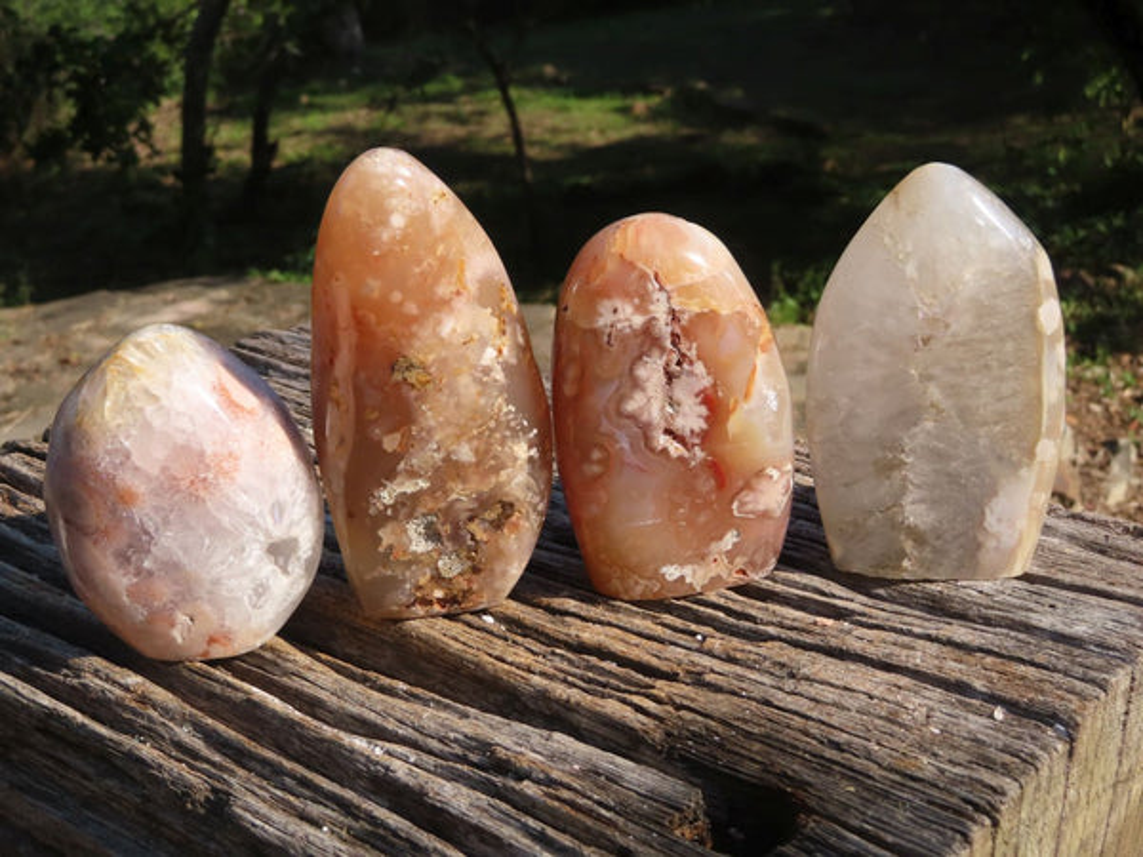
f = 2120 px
1. How far off is the tall peach agate free form seen at [423, 397] from the white cream agate free form seen at [936, 385]? A rough figure will do. Don't use digits.
thirteen centimetres
2. How wide should I open the fingers to get around the white cream agate free form seen at [936, 385]? A rough figure will do. Don't use digits.
six centimetres
3. Hey, how wide's the tall peach agate free form seen at [423, 397]? A rough figure will do. Don't use digits.
five centimetres
4. Quick question, how long is the tall peach agate free form seen at [423, 397]? A rough figure will do. Don't use digits.
eleven centimetres
5. How long do you think the white cream agate free form seen at [936, 385] is? A rough figure will do. Don't use digits.
ten centimetres
